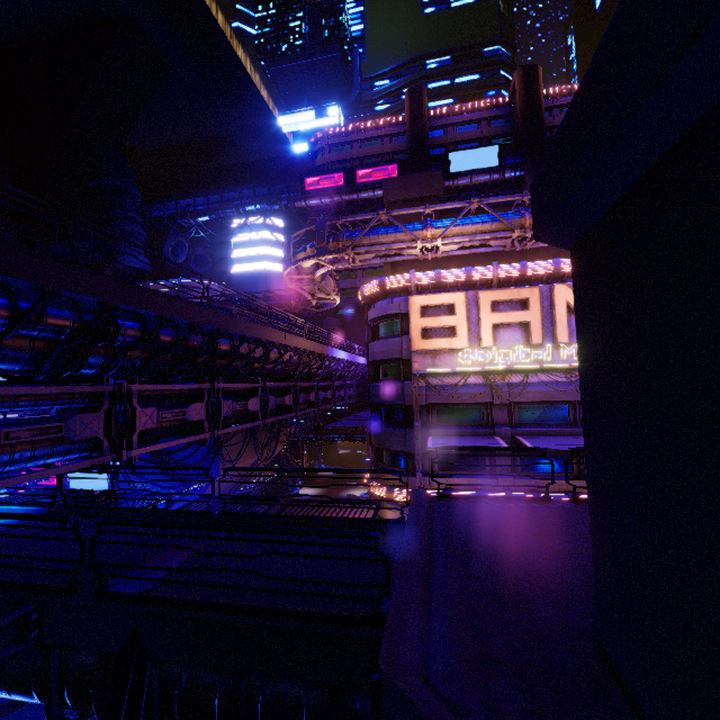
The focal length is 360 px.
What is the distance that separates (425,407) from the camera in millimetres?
23531

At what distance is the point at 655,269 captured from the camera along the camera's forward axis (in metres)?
2.59

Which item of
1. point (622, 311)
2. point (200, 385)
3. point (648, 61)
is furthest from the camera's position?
point (200, 385)

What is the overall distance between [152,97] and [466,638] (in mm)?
86339

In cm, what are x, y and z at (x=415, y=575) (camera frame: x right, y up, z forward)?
(81, -312, 521)

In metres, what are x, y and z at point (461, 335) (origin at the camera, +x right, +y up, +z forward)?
(6.01, 1.43, 21.25)

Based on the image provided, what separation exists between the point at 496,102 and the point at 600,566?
66822mm

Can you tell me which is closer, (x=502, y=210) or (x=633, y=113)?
(x=633, y=113)

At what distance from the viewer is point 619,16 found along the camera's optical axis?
94.2 inches

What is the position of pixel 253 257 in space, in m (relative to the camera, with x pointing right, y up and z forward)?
(-17.12, 16.58, 57.97)

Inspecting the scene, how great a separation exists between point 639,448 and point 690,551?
2.53 feet

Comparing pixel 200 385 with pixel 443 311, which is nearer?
pixel 200 385

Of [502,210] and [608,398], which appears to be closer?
[608,398]

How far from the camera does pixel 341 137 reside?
5891 cm

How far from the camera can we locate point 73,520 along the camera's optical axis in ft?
20.2

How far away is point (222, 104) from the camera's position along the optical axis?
66750 mm

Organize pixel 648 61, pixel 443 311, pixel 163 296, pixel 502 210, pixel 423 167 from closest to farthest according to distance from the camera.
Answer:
pixel 648 61, pixel 163 296, pixel 443 311, pixel 502 210, pixel 423 167

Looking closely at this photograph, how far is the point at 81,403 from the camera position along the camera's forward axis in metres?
10.9

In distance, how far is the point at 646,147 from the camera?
247cm

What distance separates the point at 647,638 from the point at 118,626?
6943mm

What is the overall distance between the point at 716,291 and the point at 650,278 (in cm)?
65

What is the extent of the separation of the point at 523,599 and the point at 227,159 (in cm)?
9155

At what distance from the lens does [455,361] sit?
21.9 metres
